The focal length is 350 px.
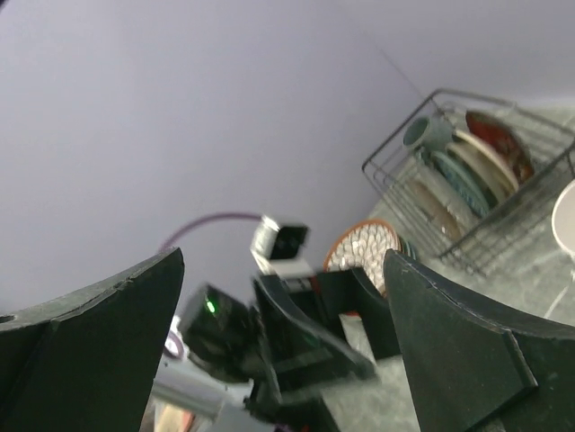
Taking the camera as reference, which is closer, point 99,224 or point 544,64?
point 544,64

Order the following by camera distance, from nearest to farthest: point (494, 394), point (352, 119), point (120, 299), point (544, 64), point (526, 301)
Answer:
1. point (494, 394)
2. point (120, 299)
3. point (526, 301)
4. point (544, 64)
5. point (352, 119)

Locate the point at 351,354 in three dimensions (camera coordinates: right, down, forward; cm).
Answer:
(4.0, 9.6, 24.2)

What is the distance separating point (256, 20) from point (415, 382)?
2.751 ft

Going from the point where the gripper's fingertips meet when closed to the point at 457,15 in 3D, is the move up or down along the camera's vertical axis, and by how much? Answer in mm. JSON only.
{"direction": "up", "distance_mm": 374}

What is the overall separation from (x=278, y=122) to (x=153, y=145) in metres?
0.291

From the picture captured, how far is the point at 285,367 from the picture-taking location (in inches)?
10.87

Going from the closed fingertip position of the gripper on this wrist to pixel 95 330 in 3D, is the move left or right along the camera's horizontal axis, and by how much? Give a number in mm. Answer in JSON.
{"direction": "left", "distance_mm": 43}

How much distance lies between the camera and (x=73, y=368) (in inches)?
3.03

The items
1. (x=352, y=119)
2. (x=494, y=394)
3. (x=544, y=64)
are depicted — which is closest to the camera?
(x=494, y=394)

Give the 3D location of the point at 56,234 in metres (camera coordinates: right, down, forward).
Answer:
(-0.510, 0.043, 0.748)

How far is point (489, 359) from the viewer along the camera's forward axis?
6.9cm

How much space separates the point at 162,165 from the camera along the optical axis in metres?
0.785

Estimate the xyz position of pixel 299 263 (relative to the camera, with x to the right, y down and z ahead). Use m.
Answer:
(0.005, 0.052, 0.373)

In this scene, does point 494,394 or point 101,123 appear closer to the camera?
point 494,394

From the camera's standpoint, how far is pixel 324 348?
257 millimetres

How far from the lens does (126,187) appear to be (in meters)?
0.772

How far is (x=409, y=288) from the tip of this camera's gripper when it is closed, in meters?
0.055

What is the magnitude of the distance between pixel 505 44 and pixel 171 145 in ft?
2.241

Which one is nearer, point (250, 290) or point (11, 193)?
point (11, 193)

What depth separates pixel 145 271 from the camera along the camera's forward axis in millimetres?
114

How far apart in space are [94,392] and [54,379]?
0.017 meters

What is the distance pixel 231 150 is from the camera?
825 mm

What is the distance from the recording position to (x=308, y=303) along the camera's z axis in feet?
1.151

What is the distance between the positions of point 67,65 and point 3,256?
0.416 m

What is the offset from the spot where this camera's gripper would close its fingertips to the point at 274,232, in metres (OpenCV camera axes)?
(-0.014, -0.001, 0.195)

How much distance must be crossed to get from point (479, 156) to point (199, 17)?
623 mm
